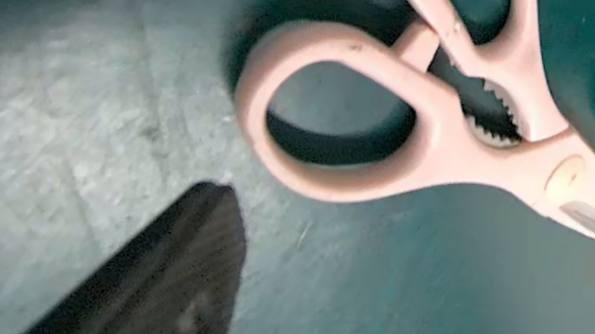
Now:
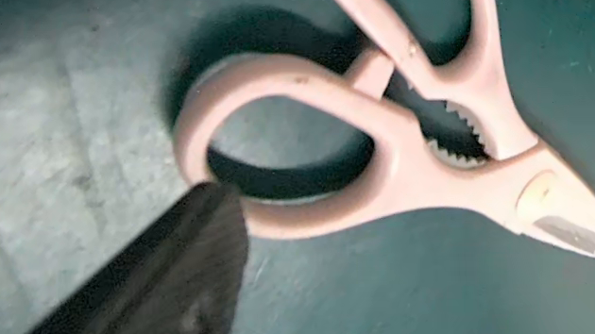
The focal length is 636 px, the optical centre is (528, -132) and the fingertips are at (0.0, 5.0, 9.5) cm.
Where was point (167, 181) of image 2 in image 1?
[226, 138]
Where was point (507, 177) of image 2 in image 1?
[538, 159]
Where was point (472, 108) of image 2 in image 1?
[508, 88]
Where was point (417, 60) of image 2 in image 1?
[460, 37]
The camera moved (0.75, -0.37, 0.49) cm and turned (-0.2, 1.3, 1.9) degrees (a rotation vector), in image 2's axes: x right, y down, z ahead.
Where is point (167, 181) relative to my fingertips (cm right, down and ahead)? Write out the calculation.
In image 1: (226, 138)
Lens distortion: small
Without the rotation = (226, 138) rotated by (0.2, -1.3, -1.9) degrees = (218, 149)
Disparity in x = 218 - 167 = 51 px
Pixels from centre = 218 - 528 = -310 px
Depth = (focal length · move right - pixels from centre · move ahead) / disparity = (636 · 0.75 - (-310) · 0.49) / 51 = (477 - (-151.9)) / 51 = 628.9 / 51 = 12.3 cm
Right of the camera ≈ -7.0 cm
Down from the camera ≈ 5.7 cm
Offset = (right, down, depth) - fingertips = (-7.0, 5.7, 12.3) - (0.0, 5.0, 9.5) = (-7.0, 0.7, 2.8) cm
Between the fingers? no
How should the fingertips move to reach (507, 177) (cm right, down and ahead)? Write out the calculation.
In image 1: (538, 159)
Lens distortion: small
Without the rotation = (538, 159) rotated by (0.2, -1.3, -1.9) degrees = (533, 156)
Disparity in x = 533 - 507 = 26 px
Pixels from centre = 533 - 528 = 5 px
Depth = (focal length · move right - pixels from centre · move ahead) / disparity = (636 · 0.75 - 5 · 0.49) / 26 = (477 - 2.45) / 26 = 474.55 / 26 = 18.3 cm
Right of the camera ≈ -0.6 cm
Down from the camera ≈ 8.4 cm
Offset = (right, down, depth) - fingertips = (-0.6, 8.4, 18.3) - (0.0, 5.0, 9.5) = (-0.6, 3.4, 8.8) cm
Between the fingers? no
